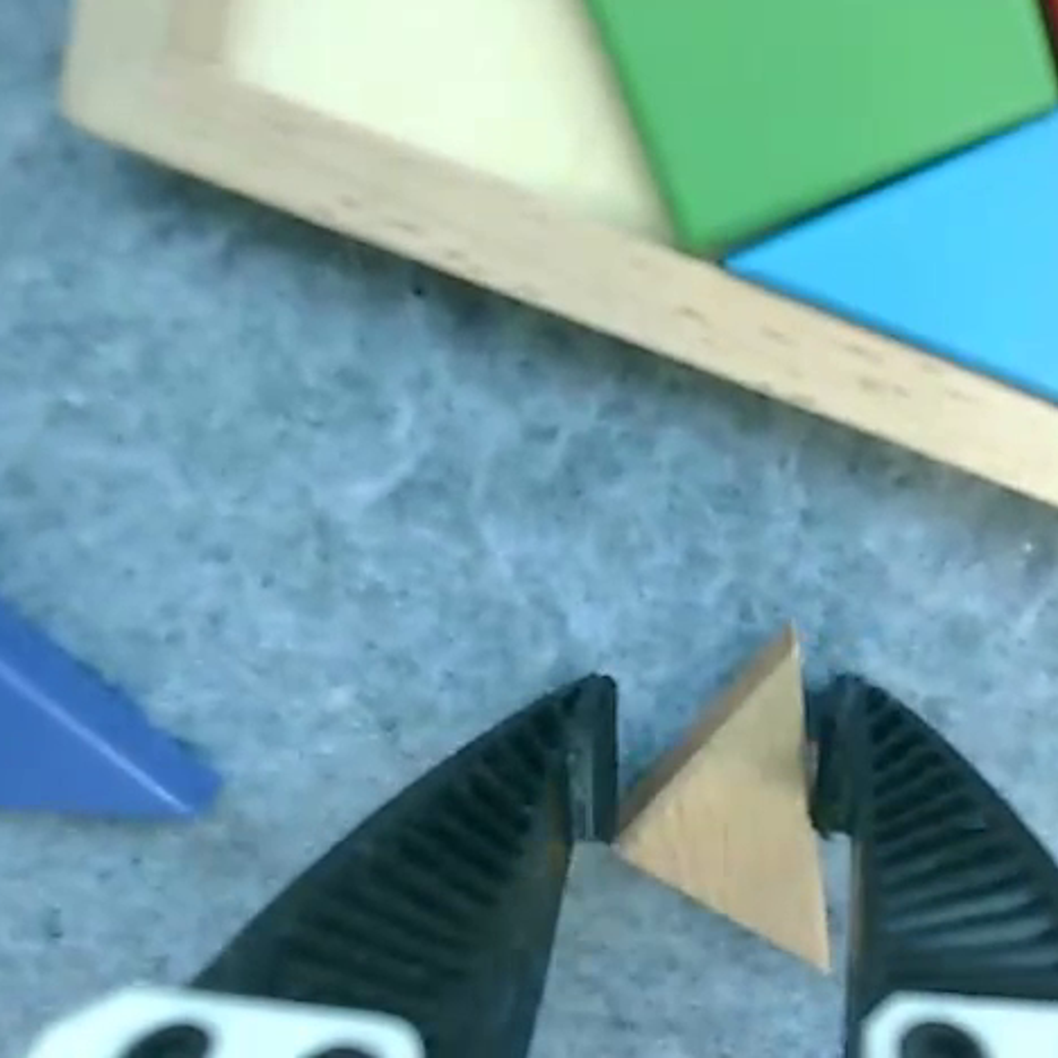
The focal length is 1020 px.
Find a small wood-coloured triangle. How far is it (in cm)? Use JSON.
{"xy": [744, 844], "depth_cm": 11.5}
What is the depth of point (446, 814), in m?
0.097
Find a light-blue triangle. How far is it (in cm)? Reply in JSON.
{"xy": [986, 254], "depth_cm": 9.2}
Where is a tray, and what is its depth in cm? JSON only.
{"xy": [609, 245], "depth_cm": 9.4}
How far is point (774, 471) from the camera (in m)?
0.110
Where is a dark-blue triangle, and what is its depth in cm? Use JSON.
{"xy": [21, 731], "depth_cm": 11.5}
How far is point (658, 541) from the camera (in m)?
0.113
